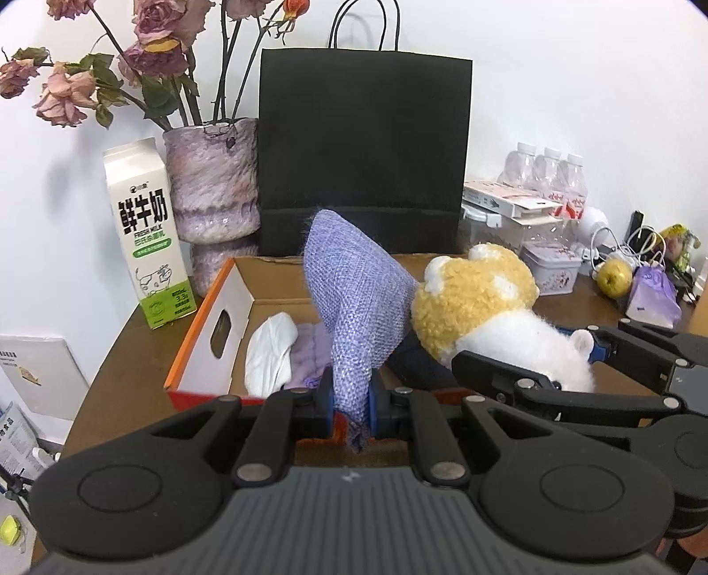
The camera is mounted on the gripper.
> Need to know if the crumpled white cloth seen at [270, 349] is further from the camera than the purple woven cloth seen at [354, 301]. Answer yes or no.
yes
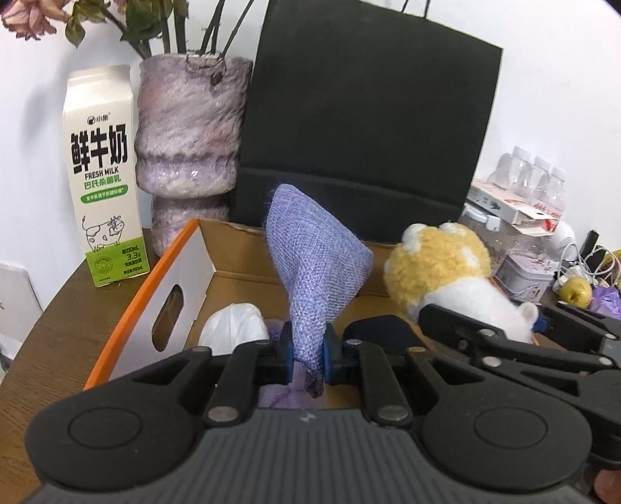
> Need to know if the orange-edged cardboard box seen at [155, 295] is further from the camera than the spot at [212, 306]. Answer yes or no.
no
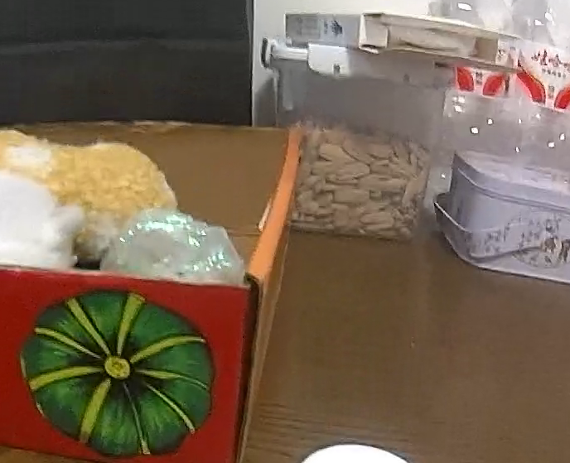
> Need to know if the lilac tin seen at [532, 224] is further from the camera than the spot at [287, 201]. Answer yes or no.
yes
